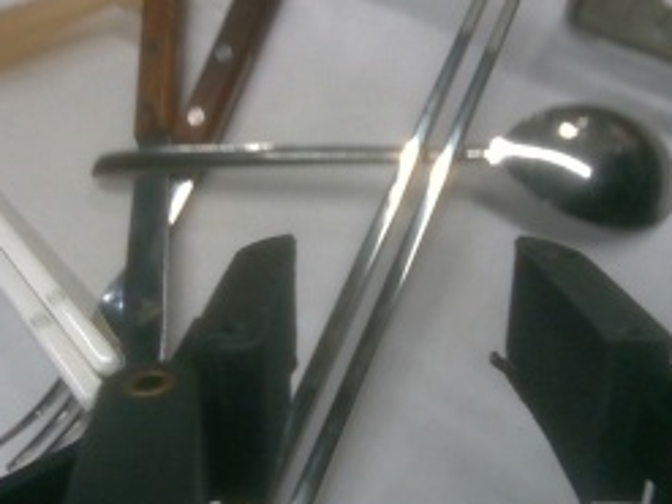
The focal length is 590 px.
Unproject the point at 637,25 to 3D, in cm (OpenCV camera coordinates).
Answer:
(9.0, -6.8, 17.2)

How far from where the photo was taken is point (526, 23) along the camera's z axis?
0.196 m

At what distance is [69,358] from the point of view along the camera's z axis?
16.9cm

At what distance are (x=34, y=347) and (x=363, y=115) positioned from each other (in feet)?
0.416

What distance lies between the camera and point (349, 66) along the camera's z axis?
0.668 ft

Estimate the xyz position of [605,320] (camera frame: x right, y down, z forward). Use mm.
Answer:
(34, 9, 74)

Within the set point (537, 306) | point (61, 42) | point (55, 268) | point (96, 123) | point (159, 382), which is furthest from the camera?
point (61, 42)

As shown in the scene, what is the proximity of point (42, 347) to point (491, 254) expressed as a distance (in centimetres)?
13.9

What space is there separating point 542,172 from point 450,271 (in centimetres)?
3.7

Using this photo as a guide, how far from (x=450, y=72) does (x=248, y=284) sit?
0.441ft

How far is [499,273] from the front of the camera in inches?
6.51

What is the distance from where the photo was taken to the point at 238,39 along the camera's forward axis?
8.07 inches

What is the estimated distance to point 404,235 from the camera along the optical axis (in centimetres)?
17.5

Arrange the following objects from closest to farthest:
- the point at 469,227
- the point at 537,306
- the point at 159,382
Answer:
the point at 159,382
the point at 537,306
the point at 469,227

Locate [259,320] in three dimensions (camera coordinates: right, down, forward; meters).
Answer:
(-0.010, 0.009, 0.078)

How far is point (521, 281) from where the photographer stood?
3.78 inches

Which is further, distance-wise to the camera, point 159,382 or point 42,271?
point 42,271

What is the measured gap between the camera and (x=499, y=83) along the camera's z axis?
0.620 ft

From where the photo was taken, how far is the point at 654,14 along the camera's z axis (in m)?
0.165

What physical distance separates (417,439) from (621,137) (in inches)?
3.90

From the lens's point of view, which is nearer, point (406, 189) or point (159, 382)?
point (159, 382)

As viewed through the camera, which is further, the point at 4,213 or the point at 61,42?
the point at 61,42

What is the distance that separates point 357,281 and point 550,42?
103 mm
